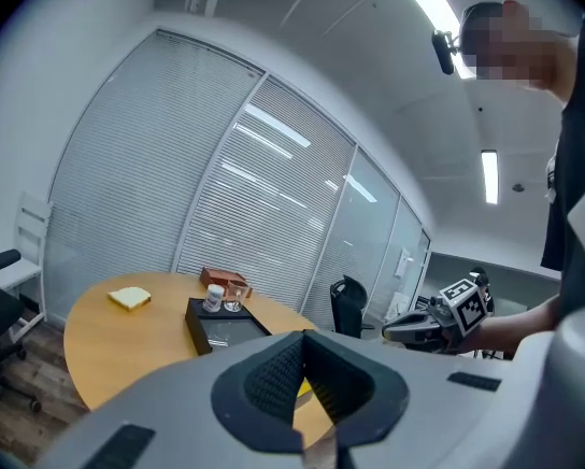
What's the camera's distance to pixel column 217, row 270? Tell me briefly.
About 98 centimetres.

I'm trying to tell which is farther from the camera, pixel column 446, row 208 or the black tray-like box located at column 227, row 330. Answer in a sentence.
Pixel column 446, row 208 is further.

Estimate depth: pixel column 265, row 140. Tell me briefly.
Around 114 centimetres.

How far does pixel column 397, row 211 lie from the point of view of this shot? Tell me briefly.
Looks like 212 centimetres.

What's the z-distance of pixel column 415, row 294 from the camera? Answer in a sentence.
The camera is 304 centimetres from pixel column 415, row 294.

